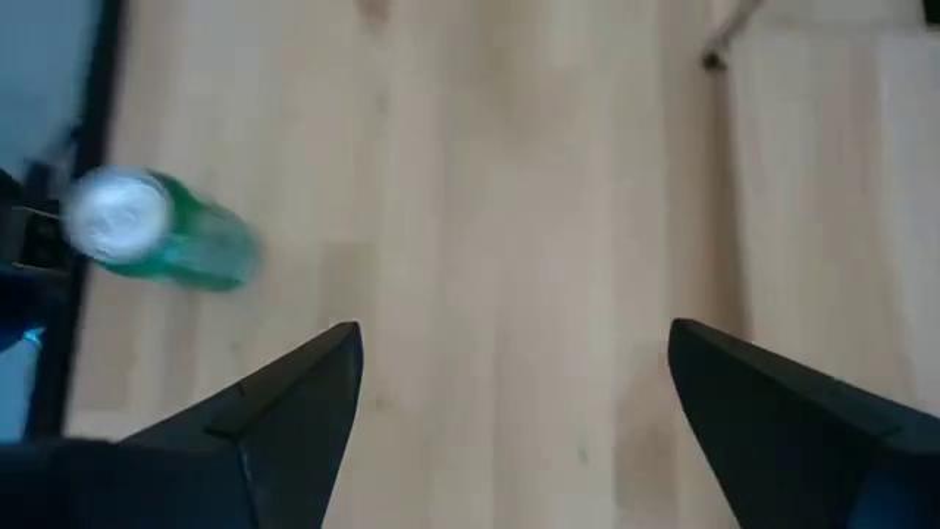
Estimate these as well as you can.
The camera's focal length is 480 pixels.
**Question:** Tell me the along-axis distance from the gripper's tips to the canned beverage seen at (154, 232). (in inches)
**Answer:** approximately 6.0 inches

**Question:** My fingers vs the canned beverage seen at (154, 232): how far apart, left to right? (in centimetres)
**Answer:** 18.2 centimetres to the left

